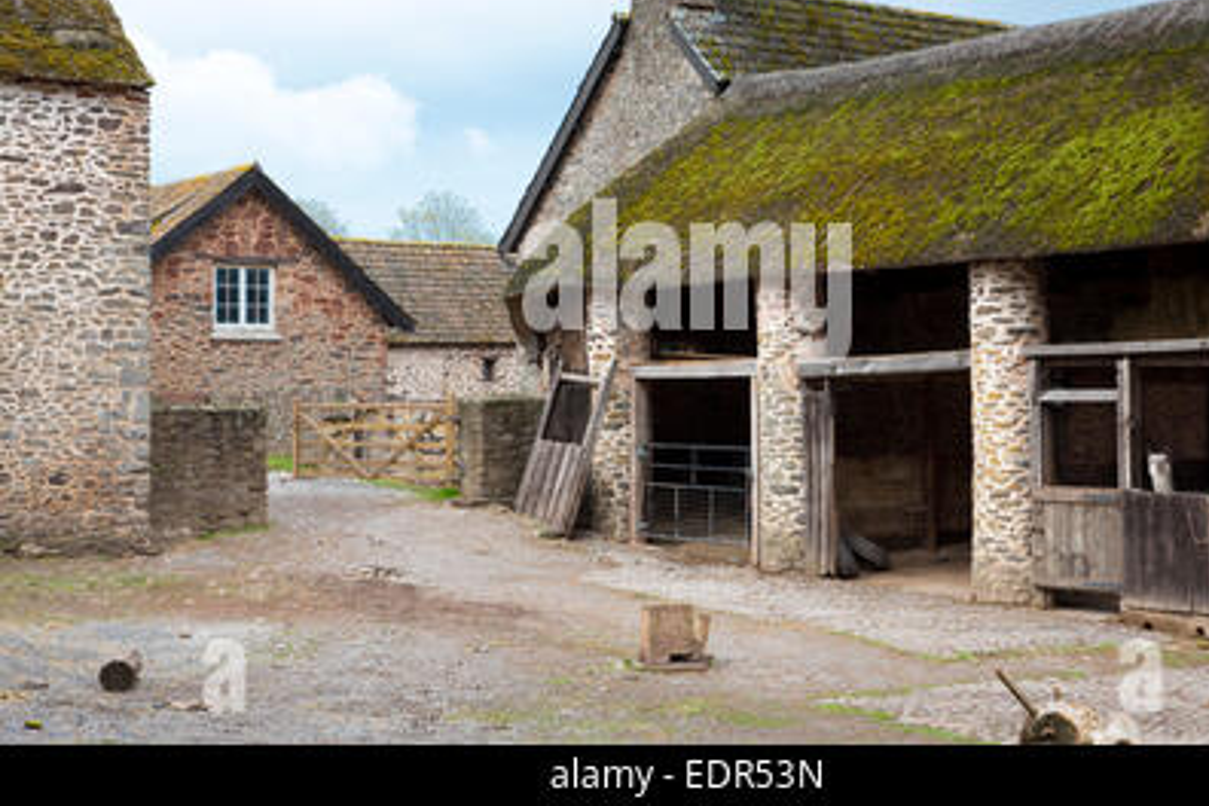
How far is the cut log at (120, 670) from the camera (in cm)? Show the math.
Edges: (98, 672), (142, 672)
True size: about 28.6 cm
Apparent size = 142 - 98 = 44 px
Focal length: about 1620 px
Depth = focal length * true size / apparent size = 1620 * 28.6 / 44 = 1053.0 cm
